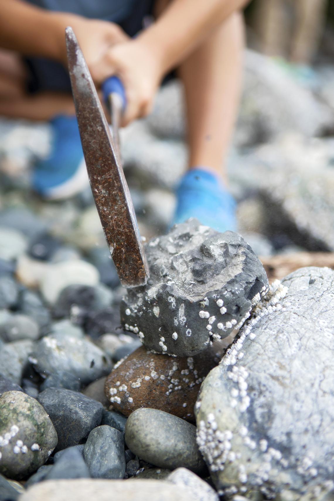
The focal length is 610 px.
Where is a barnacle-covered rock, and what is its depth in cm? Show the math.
Location: (194, 290)
Edges: (139, 335), (248, 245)
Span in the image = √((248 - 139)² + (335 - 245)²) = 141 px
True span ≈ 11.2 cm
Distance = focal length · true span / span in the image = 610 · 11.2 / 141 = 48.5 cm
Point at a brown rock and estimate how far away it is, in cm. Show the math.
Location: (160, 381)
Edges: (105, 393), (220, 360)
Span in the image = √((220 - 105)² + (393 - 360)²) = 120 px
True span ≈ 9.8 cm
Distance = focal length · true span / span in the image = 610 · 9.8 / 120 = 49.8 cm
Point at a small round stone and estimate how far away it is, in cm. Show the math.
Location: (163, 440)
Edges: (127, 421), (204, 463)
Span in the image = √((204 - 127)² + (463 - 421)²) = 88 px
True span ≈ 6.5 cm
Distance = focal length · true span / span in the image = 610 · 6.5 / 88 = 45.1 cm
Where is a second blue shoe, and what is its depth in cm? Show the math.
Location: (62, 162)
Edges: (55, 199), (70, 116)
Span in the image = √((70 - 55)² + (199 - 116)²) = 84 px
True span ≈ 13.9 cm
Distance = focal length · true span / span in the image = 610 · 13.9 / 84 = 100.9 cm
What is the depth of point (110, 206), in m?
0.489
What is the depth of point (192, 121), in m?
0.893
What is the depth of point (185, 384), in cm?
50.2
